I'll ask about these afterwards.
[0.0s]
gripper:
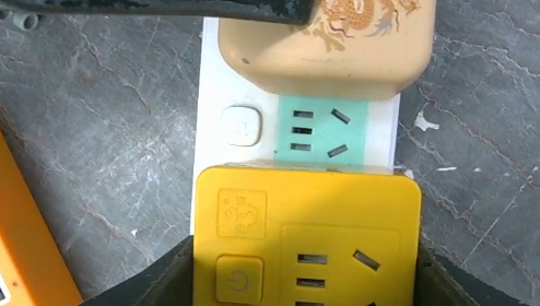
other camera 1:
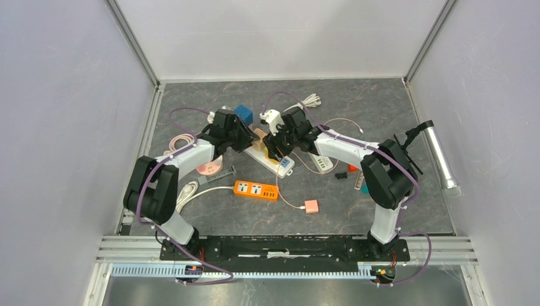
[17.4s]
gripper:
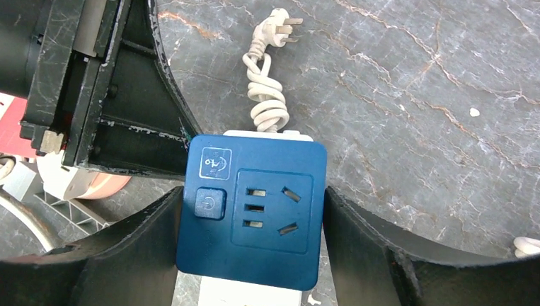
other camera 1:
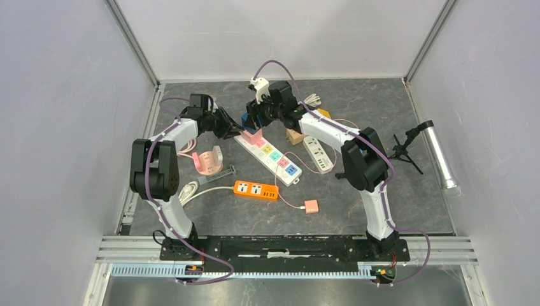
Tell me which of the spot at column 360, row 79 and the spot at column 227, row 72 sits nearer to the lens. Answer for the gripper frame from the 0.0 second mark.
The nearer one is the spot at column 360, row 79.

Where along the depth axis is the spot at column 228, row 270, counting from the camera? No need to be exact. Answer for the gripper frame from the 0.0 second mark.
Estimated at 12 cm.

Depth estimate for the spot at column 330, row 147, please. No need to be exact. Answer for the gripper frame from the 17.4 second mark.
27 cm, roughly.

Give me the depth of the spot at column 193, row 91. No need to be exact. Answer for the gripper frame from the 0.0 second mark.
About 22 cm.

